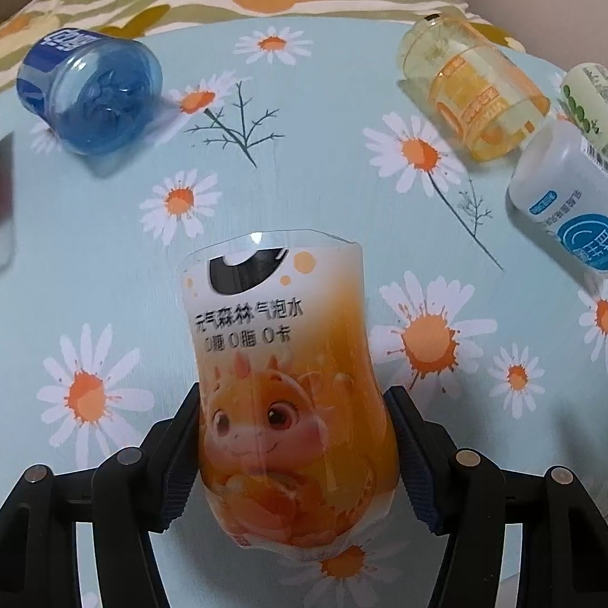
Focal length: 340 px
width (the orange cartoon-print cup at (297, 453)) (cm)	4.8
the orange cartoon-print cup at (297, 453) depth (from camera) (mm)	73
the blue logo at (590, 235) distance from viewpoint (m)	0.123
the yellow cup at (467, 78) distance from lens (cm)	13.2
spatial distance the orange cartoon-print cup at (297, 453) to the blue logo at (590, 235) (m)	0.169
